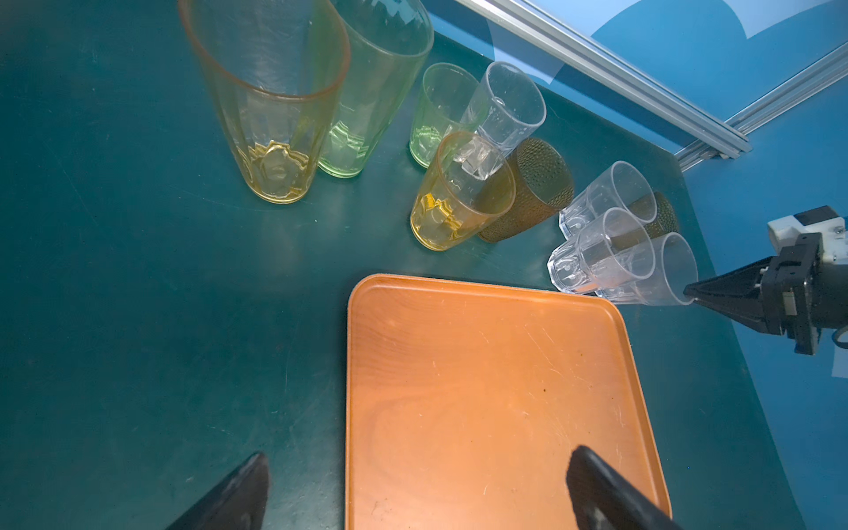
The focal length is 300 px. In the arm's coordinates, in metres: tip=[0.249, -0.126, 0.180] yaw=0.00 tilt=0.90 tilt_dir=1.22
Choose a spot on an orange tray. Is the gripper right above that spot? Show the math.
Orange tray: pixel (493, 376)
Spot straight below the gripper: (330, 434)
Offset right in the image ≈ 0.161 m
Offset up in the image ≈ 0.047 m
Image right, in the arm's axes = (cos(yaw), sin(yaw)) = (cos(0.00), sin(0.00)) = (1.000, 0.000)
Image up, in the arm's axes = (-sin(yaw), cos(yaw)) = (0.000, 1.000)
Move = offset right × image right + offset up × image up = 0.161 × (1.000, 0.000) + 0.047 × (0.000, 1.000) = (0.161, 0.047) m
Target = tip + move = (0.249, -0.126) + (0.161, 0.047) = (0.410, -0.079) m
Distance to move = √(0.161² + 0.047²) = 0.168 m
Lined up (within 0.02 m)? 0.168 ≥ 0.02, so no
